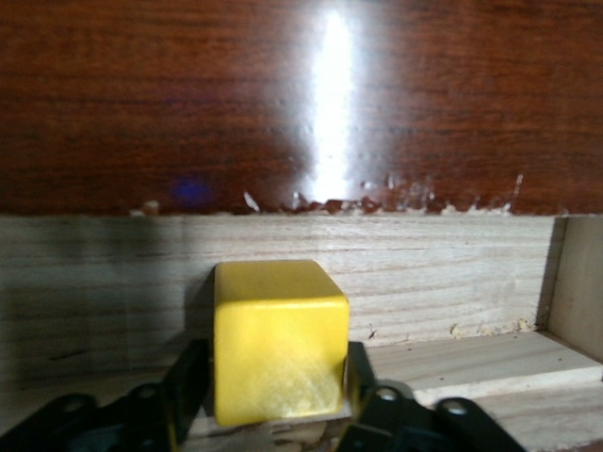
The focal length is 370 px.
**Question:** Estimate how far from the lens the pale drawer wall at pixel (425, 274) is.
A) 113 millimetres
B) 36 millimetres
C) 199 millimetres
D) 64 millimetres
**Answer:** C)

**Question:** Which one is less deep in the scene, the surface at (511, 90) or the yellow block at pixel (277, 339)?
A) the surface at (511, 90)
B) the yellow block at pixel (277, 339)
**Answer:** A)

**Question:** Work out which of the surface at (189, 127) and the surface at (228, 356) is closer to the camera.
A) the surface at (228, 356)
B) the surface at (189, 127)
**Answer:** B)

